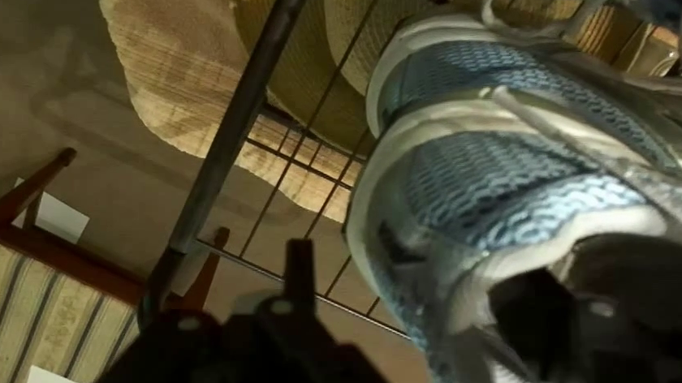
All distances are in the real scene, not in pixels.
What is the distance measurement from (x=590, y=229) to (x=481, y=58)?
0.131 metres

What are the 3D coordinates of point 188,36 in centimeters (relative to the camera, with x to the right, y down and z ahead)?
(-15.9, -16.2, 61.4)

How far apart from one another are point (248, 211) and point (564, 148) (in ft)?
4.713

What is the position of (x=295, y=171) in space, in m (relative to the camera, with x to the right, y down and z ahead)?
(-0.051, -0.022, 0.664)

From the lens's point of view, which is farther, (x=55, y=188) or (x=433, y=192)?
(x=55, y=188)

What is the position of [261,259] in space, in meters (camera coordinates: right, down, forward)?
(-0.219, 0.187, 1.624)

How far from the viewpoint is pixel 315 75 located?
45.2cm

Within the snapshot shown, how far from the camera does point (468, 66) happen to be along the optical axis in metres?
0.244

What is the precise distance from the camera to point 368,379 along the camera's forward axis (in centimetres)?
9.4

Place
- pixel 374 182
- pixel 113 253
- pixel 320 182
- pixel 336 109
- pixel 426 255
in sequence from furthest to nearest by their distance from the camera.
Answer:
pixel 113 253 → pixel 320 182 → pixel 336 109 → pixel 374 182 → pixel 426 255

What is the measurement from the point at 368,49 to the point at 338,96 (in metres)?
0.076

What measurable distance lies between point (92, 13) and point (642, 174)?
4.651ft

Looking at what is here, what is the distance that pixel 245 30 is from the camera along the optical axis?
42.6 cm

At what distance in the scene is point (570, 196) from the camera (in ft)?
0.430

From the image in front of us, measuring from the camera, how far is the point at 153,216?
1569 mm

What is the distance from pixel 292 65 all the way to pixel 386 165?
11.10 inches

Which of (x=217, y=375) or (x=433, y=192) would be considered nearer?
(x=217, y=375)

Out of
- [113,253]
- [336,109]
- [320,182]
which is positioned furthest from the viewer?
[113,253]

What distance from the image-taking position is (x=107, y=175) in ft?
4.983

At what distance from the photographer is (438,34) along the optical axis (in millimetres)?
269

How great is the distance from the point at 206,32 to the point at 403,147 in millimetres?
481

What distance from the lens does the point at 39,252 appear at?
116.4 cm

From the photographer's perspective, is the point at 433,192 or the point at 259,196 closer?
the point at 433,192
